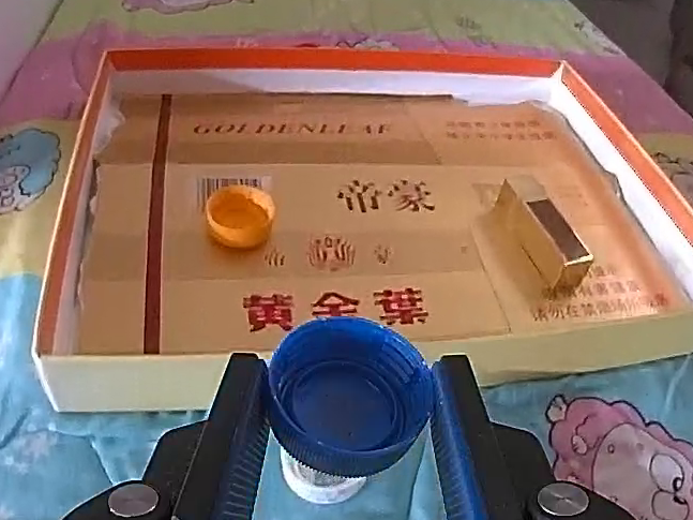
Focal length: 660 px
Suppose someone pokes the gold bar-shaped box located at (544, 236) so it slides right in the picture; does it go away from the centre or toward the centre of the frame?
Away from the centre.
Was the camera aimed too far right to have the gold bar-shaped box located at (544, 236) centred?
No.
